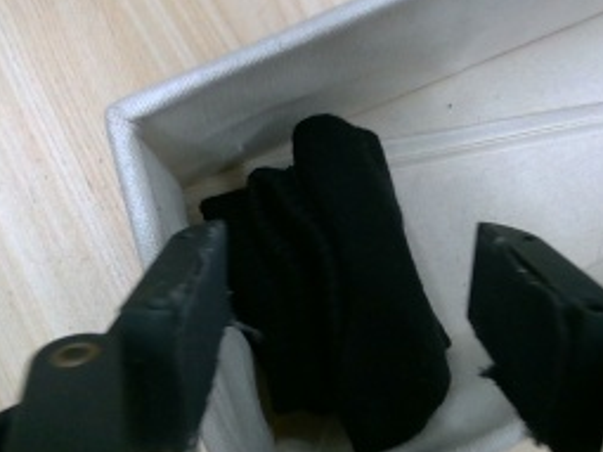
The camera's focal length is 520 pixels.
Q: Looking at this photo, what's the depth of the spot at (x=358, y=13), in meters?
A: ~0.116 meters.
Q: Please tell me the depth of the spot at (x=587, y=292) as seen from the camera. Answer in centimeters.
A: ~7.3 centimeters.
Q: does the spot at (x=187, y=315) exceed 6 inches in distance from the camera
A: No.
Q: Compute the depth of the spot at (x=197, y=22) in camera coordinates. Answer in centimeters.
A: ~21.8 centimeters.
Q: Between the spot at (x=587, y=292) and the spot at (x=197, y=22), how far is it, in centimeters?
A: ~19.3 centimeters.
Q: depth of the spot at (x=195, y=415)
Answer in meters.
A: ~0.076 meters.
